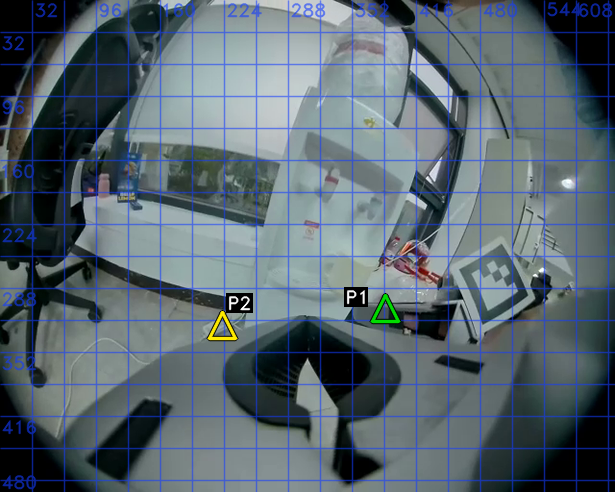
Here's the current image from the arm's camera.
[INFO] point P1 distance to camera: 5.3in
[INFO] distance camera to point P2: 21.4in
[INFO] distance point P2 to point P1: 26.7in
